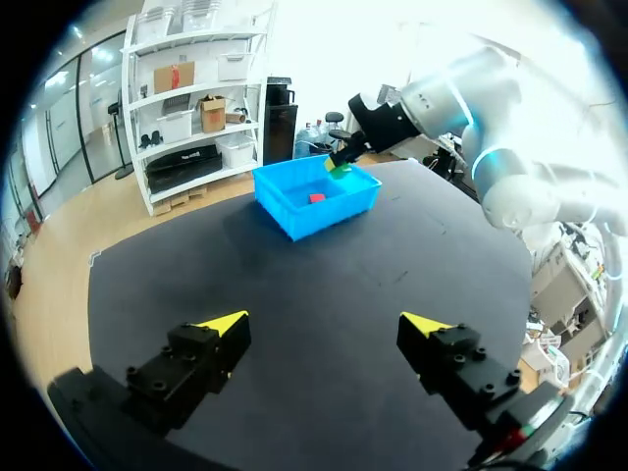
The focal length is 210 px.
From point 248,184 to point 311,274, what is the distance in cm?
168.7

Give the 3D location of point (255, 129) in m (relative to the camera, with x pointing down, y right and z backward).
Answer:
(-1.030, -0.628, -1.645)

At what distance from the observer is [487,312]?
0.970ft

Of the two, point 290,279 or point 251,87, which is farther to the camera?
point 251,87

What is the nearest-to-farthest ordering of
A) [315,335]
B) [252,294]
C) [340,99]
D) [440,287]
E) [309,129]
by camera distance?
[315,335]
[252,294]
[440,287]
[309,129]
[340,99]

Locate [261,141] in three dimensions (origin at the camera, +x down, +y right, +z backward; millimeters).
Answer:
(-893, -562, -1670)

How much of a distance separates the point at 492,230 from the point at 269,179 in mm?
722

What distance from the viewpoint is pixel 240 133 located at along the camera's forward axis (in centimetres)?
172.0

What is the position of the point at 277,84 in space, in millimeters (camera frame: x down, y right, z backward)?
(-1538, -457, -1586)

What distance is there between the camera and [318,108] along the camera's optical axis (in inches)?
83.66

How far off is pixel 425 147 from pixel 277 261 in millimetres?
2902

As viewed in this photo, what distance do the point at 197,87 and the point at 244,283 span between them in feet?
5.09

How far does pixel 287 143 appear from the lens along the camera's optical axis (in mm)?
1968

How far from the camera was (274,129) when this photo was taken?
1765 millimetres

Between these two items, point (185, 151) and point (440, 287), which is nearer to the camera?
point (440, 287)

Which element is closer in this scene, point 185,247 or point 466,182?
point 185,247

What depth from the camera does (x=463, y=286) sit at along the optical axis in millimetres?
340

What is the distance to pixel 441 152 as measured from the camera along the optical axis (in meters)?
1.89

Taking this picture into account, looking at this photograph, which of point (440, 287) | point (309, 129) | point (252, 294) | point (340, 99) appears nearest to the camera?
point (252, 294)

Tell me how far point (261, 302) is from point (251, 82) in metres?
1.69

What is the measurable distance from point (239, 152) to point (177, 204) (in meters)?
0.72

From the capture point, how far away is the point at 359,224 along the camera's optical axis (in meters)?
0.42

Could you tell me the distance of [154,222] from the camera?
124.7 cm
